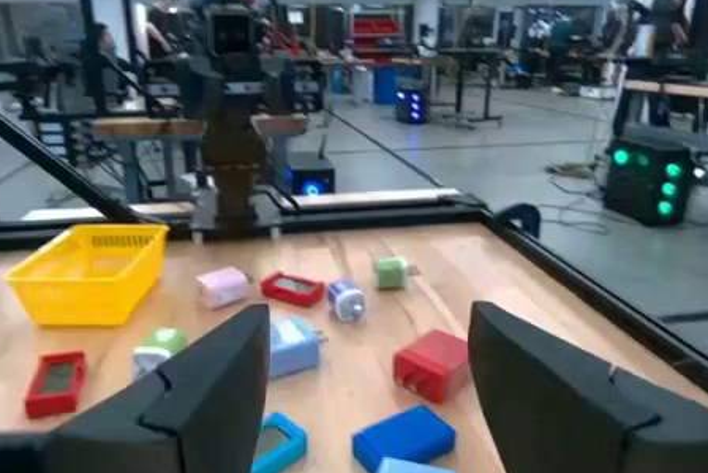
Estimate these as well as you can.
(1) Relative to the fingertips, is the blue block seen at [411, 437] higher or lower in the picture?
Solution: lower
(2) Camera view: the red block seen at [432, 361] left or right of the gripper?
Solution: right
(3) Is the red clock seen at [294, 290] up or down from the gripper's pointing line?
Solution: down
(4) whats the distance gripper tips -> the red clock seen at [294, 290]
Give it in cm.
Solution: 44.4 cm
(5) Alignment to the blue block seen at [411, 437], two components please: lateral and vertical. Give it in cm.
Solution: 4.5 cm right, then 18.3 cm down
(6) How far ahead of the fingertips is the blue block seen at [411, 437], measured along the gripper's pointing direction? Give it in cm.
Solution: 17.2 cm
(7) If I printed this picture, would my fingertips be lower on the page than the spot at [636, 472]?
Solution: no
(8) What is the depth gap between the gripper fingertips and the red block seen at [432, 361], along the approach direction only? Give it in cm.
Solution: 24.0 cm
